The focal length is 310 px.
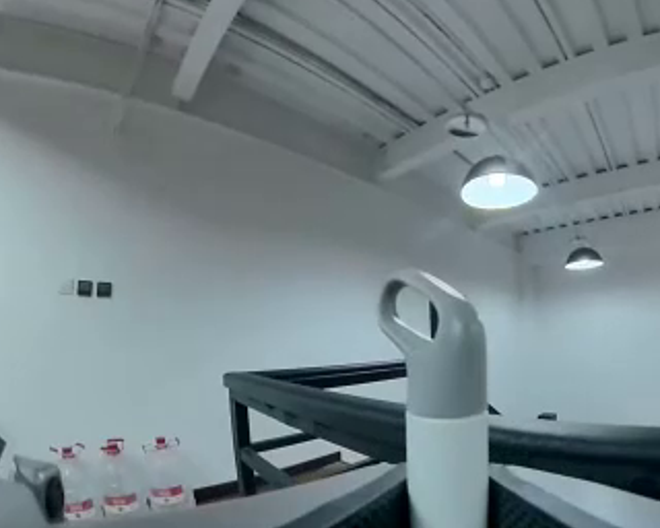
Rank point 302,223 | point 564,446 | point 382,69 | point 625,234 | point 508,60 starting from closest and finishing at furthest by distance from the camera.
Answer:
point 564,446, point 508,60, point 382,69, point 302,223, point 625,234

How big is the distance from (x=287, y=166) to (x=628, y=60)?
2599 mm

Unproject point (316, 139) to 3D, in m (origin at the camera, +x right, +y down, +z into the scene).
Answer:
(-0.157, -1.104, 2.870)

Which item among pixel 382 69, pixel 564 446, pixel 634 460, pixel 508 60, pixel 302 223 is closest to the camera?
pixel 634 460

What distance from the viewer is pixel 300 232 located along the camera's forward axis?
8.725 feet

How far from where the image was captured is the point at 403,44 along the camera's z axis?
1.972 m

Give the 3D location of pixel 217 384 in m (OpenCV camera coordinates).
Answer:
(-0.797, 0.778, 2.130)

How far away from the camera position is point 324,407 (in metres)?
0.475

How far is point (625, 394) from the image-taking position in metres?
3.008

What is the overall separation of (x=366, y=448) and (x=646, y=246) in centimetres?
551.7

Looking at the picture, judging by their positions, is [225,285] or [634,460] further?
[225,285]

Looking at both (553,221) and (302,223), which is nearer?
(302,223)

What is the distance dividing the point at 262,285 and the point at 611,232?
5.165 meters

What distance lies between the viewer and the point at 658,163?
7.024ft

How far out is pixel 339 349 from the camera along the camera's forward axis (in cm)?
264.8

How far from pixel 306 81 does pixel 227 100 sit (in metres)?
0.608

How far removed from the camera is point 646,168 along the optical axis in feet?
7.412

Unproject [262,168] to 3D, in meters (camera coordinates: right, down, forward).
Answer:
(-0.538, -0.740, 2.576)

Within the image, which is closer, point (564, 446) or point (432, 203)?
point (564, 446)

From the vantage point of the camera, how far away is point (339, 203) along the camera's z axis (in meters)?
2.909

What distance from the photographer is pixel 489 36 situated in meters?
1.721

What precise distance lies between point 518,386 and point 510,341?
83.7cm

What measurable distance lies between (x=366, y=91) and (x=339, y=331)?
6.483ft
